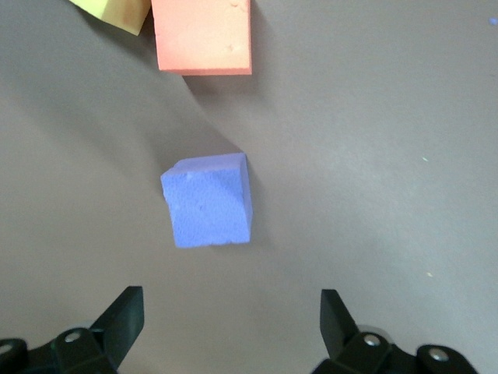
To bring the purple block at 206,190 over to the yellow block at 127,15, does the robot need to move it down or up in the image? up
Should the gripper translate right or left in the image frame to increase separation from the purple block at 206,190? right
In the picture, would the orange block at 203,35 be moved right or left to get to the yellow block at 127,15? left
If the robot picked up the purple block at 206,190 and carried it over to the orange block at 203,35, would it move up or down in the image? up
